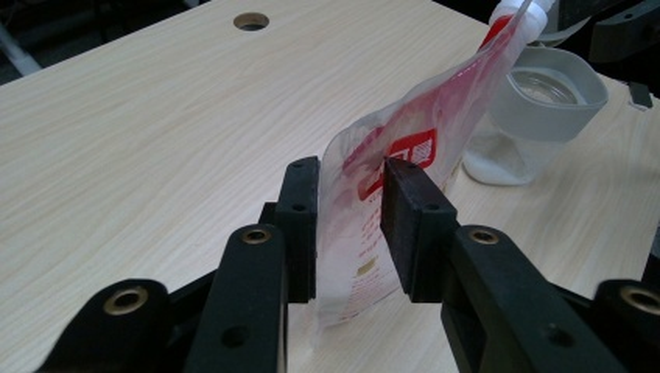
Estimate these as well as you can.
distance camera to the surface at (421,353) (meters) = 0.23
the surface at (483,181) vs the surface at (388,344) closest = surface at (388,344)
the surface at (388,344)–the surface at (421,353) distance (meters) = 0.02
the surface at (17,159) vs the surface at (63,250) closest = surface at (63,250)
depth reading for the surface at (178,185) (meters) = 0.30
measured depth of the surface at (631,260) (meters) = 0.29
